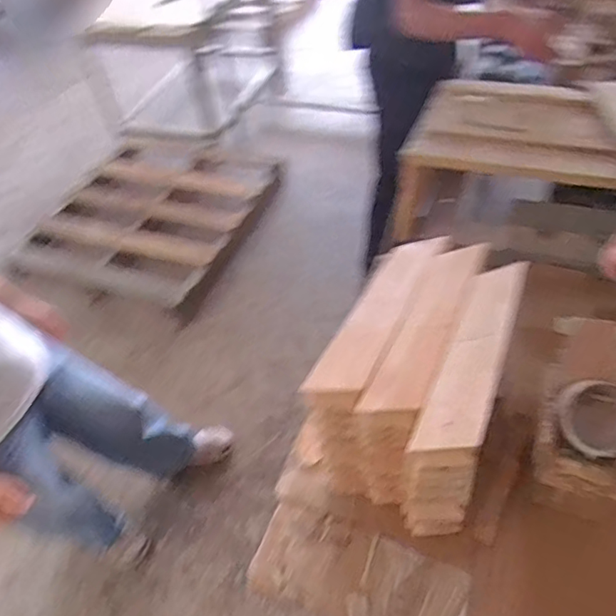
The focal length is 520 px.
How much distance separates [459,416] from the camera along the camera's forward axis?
0.536 metres

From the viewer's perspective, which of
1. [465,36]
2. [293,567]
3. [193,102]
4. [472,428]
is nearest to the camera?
[472,428]

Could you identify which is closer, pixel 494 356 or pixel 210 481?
pixel 494 356

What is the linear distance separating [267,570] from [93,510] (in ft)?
2.174

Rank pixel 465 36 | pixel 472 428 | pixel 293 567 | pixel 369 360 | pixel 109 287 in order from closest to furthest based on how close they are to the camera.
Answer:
pixel 472 428
pixel 369 360
pixel 293 567
pixel 465 36
pixel 109 287

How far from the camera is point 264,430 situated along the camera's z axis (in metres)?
1.577

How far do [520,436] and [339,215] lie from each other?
1406 millimetres

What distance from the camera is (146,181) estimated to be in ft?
7.302

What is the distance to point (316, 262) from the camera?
186.5 centimetres

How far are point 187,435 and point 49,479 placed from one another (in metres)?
0.485

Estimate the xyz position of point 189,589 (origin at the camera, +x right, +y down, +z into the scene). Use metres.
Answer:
(-0.295, 0.700, 1.294)

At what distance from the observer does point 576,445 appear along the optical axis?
23.97 inches

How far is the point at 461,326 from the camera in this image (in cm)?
60.6

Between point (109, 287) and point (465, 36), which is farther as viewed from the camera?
point (109, 287)

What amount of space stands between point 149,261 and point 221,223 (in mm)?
301

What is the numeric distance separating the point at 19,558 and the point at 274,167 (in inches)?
64.80

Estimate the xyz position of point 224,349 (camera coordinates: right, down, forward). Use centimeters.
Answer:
(-27.8, 14.0, 174.8)

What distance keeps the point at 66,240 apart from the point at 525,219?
5.408ft

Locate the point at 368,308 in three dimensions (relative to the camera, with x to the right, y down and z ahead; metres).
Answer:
(0.074, 0.000, 0.638)

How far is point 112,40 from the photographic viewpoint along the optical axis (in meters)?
2.284

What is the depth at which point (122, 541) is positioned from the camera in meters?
1.331

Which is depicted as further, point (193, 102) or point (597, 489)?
point (193, 102)

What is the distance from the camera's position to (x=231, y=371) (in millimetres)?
1706
